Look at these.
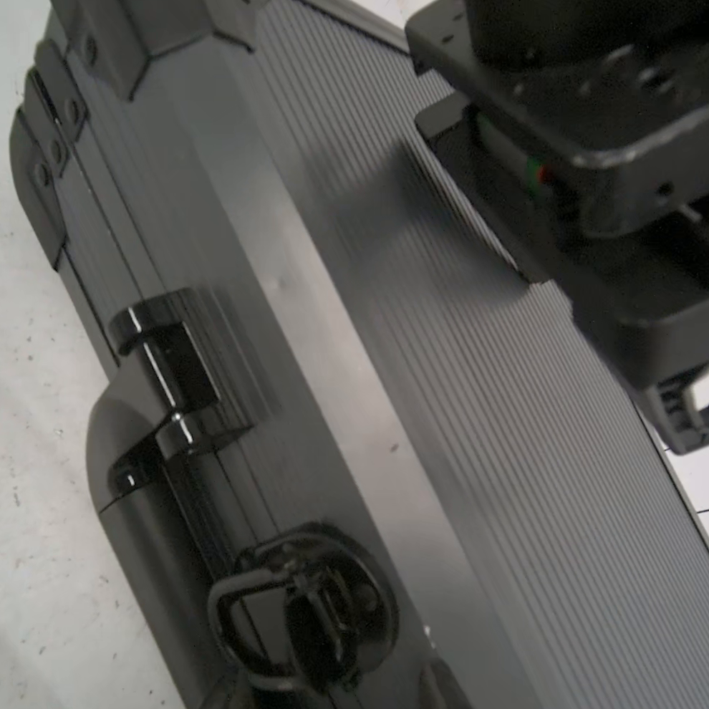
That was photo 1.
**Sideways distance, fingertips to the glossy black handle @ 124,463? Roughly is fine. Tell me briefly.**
Should be 6 cm left.

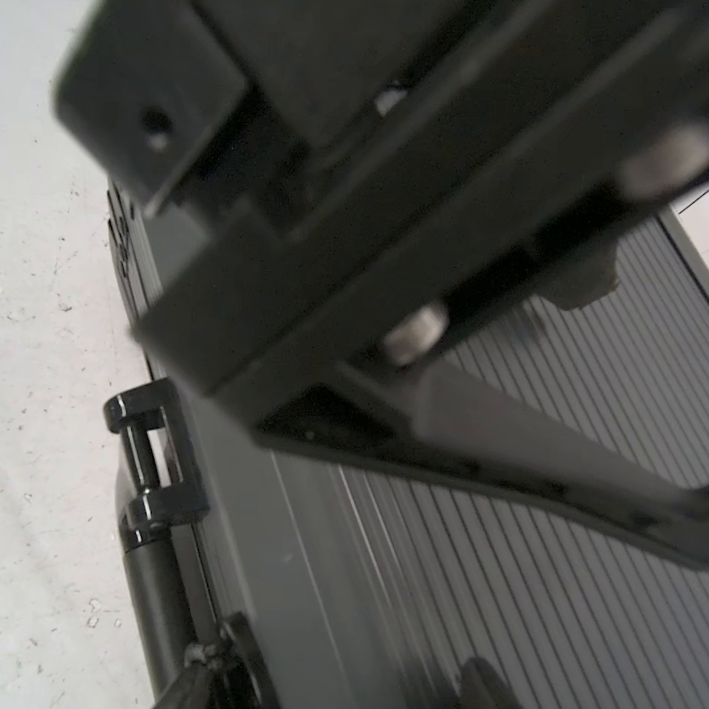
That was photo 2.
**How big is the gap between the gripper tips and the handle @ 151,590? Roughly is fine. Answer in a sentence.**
I estimate 7 cm.

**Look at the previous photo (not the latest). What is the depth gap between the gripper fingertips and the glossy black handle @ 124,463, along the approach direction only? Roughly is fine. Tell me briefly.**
Close to 5 cm.

